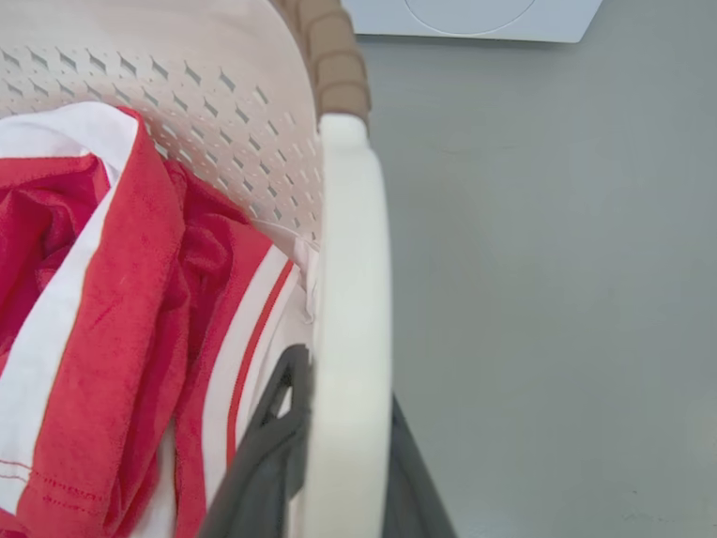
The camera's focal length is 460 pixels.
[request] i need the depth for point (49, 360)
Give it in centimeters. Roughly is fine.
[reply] Estimated at 13 cm.
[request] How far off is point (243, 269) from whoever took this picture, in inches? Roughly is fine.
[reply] Estimated at 6 in.
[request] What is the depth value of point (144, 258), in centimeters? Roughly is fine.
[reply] The depth is 14 cm.
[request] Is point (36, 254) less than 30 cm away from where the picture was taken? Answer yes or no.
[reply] yes
